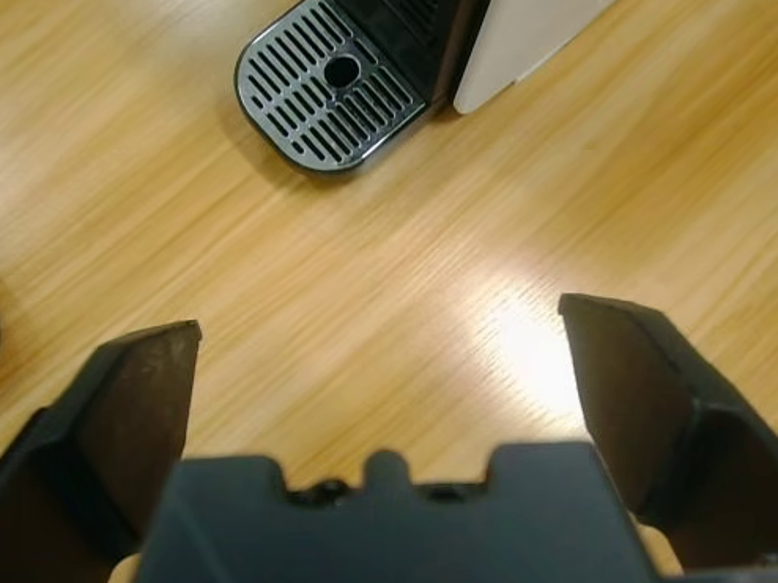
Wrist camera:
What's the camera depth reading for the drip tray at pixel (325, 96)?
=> Approximately 24.2 centimeters
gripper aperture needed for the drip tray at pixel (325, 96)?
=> Approximately 7.4 centimeters
